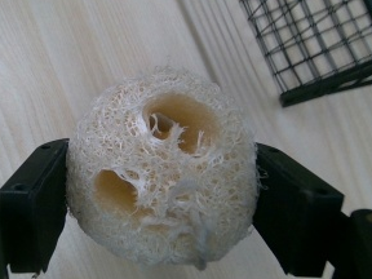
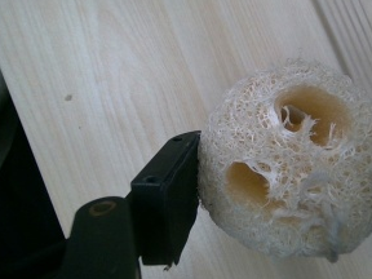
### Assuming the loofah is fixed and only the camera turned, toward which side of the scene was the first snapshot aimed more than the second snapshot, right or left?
Right.

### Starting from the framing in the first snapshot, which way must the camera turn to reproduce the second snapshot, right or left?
Left.

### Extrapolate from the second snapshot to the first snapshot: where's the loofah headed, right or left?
Left.

